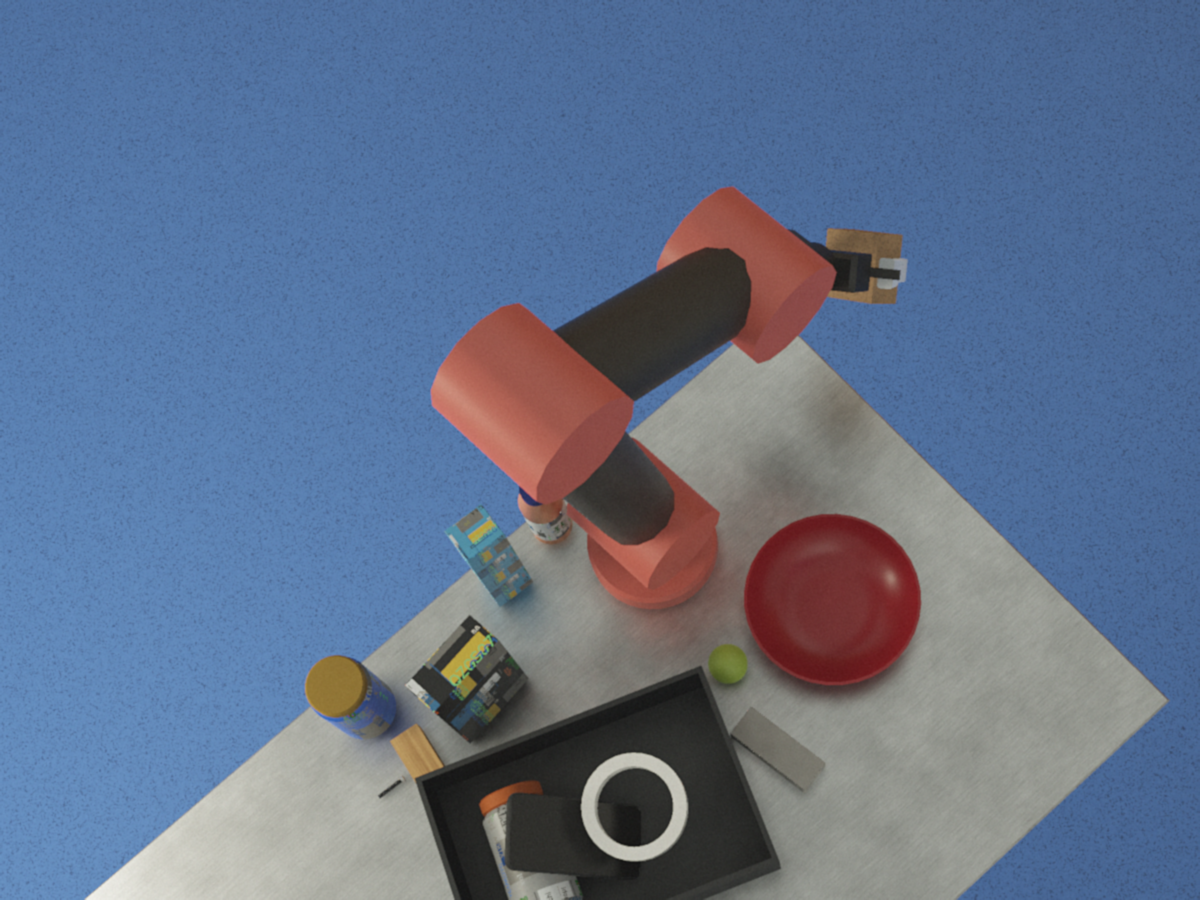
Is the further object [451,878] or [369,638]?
[369,638]

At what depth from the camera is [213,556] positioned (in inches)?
105.70

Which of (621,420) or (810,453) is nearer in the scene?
(621,420)

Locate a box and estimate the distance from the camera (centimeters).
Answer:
[468, 679], 162.2 centimeters

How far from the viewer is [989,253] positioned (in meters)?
2.70

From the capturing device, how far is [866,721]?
5.686 feet

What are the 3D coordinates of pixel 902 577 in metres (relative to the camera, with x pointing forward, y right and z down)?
(1.750, 0.304, 0.128)

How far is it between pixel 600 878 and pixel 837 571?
1.279 feet

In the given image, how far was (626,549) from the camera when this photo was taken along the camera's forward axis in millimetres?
1660

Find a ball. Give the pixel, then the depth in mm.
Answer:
[727, 663], 1728 mm

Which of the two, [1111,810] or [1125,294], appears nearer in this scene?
[1111,810]

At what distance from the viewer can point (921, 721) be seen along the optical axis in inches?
67.98

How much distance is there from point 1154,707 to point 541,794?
60.7 centimetres

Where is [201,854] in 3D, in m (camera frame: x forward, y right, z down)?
(1.768, -0.405, 0.411)

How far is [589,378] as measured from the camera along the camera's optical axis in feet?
4.09

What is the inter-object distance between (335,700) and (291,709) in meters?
0.96

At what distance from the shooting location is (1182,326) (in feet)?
8.61

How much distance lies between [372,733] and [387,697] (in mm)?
43

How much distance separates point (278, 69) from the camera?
116.34 inches
